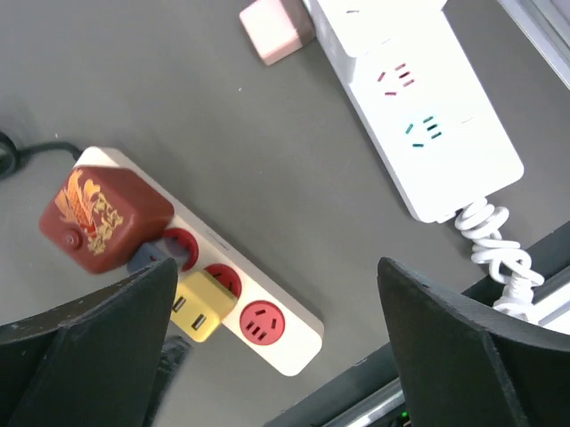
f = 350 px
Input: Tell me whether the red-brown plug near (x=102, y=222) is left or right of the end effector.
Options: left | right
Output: left
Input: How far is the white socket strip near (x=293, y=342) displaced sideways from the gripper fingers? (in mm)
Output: Right by 10 millimeters
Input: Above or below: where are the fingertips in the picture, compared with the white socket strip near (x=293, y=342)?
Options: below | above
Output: above
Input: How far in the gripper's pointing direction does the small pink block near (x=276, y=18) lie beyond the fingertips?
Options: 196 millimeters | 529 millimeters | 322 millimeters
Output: 196 millimeters
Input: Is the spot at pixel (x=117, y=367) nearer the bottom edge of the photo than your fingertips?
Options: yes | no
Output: yes
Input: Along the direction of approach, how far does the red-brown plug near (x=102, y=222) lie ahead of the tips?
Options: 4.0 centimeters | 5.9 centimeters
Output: 5.9 centimeters
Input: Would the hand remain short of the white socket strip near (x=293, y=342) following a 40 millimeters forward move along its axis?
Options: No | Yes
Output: No
